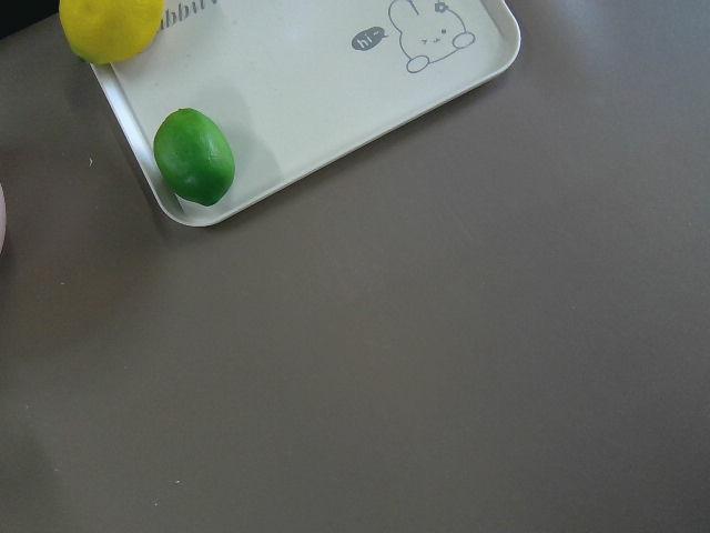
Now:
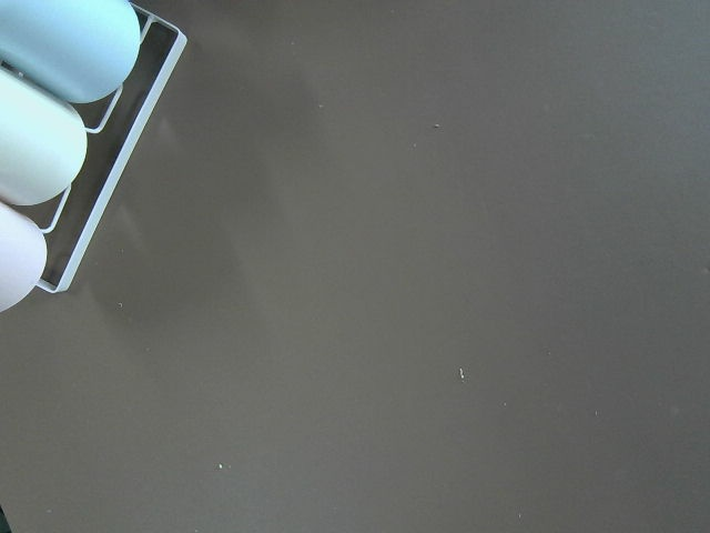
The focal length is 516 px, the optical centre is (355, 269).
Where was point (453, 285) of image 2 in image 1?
out of view
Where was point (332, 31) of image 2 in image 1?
[64, 392]
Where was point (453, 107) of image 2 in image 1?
[190, 461]
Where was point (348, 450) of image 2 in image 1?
out of view
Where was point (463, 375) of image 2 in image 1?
out of view
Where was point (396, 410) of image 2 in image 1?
out of view
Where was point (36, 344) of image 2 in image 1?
out of view
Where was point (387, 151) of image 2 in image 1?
[125, 514]
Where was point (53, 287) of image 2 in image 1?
out of view
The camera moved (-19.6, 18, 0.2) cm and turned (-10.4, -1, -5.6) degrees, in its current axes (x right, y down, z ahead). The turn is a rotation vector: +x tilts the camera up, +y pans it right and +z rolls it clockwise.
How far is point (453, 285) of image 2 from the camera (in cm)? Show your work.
Match in image 1: out of view, so can't triangulate
Depth by eye ≈ 39.8 cm
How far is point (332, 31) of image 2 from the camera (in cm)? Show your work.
Match in image 1: (64, 392)
Lens distortion: small
With the camera's turn undone = (64, 392) rotated by (10.4, 1, 5.6) degrees = (76, 268)
Disparity in x = 76 − 332 = -256 px
Pixels from centre = 76 − 355 = -279 px
Depth = (focal length × move right − pixels from centre × move ahead) ÷ disparity = (516 × (-19.6) − (-279) × 0.2) ÷ (-256) = (-10113.6 − (-55.8)) ÷ (-256) = -10057.8 ÷ (-256) = 39.3 cm
